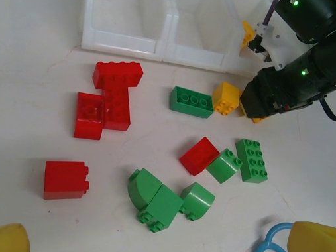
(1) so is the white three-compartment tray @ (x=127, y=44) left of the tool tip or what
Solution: yep
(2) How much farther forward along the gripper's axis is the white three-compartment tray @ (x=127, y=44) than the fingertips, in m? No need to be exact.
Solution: Approx. 0.32 m.
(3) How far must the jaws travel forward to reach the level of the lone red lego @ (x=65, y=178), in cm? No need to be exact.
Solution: Looks like 15 cm.
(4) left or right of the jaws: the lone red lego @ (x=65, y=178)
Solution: Pretty sure it's left.
